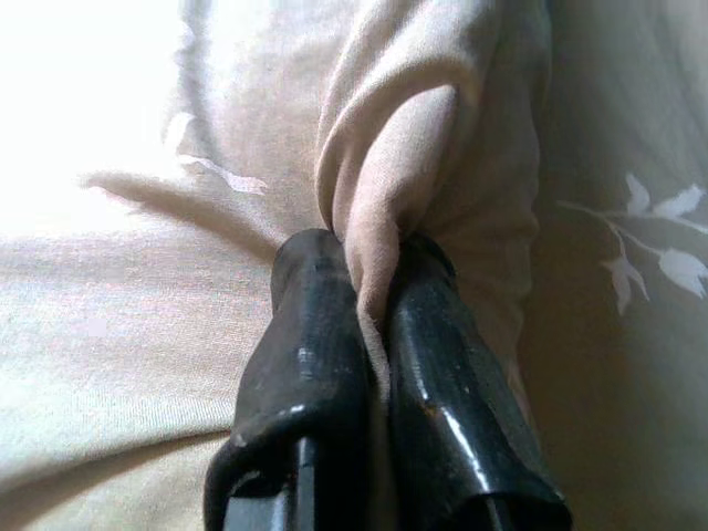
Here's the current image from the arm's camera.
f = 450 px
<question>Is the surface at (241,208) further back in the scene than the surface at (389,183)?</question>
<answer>Yes.</answer>
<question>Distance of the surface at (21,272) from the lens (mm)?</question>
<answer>98 mm.</answer>
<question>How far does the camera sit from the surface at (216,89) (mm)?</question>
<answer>109 mm.</answer>
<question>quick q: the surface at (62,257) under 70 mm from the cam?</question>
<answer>No.</answer>
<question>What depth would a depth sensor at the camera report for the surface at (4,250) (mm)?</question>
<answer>99 mm.</answer>
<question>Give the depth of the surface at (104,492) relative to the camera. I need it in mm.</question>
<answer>81 mm.</answer>
